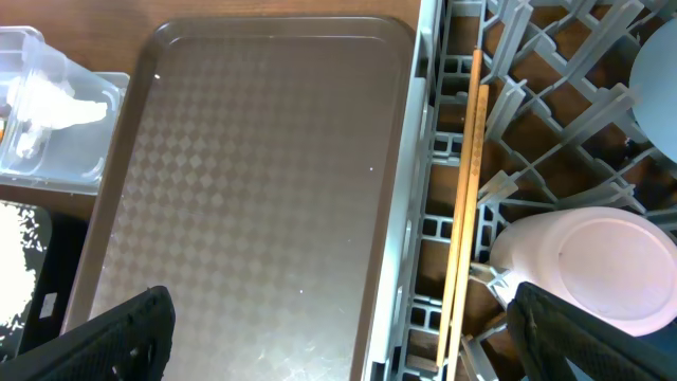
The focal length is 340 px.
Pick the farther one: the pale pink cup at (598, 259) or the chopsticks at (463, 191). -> Of the pale pink cup at (598, 259) and the chopsticks at (463, 191), the camera is farther from the chopsticks.
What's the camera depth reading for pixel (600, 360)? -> Relative to the camera, pixel (600, 360) sits at a depth of 2.5 inches.
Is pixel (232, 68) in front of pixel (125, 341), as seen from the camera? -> Nope.
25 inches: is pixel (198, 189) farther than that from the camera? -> Nope.
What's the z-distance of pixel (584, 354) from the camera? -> Looking through the camera, pixel (584, 354) is about 2.7 inches away.
